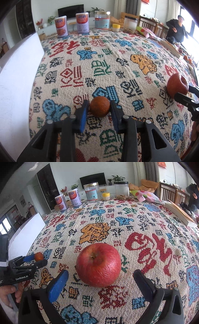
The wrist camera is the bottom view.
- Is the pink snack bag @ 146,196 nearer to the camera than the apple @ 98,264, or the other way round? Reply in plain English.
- The nearer one is the apple.
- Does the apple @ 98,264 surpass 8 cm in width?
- nope
